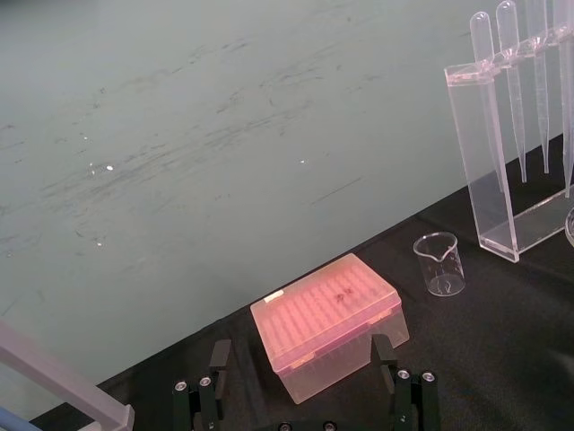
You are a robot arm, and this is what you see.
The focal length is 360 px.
- measured depth of the surface at (172, 305): 693 millimetres
- camera depth of the surface at (401, 78): 692 millimetres
- viewer distance to the surface at (528, 319): 283 millimetres
- the surface at (71, 287) depth: 625 millimetres
- nearest pick (the surface at (179, 173), the surface at (421, 335)): the surface at (421, 335)
- the surface at (369, 393) depth: 285 millimetres
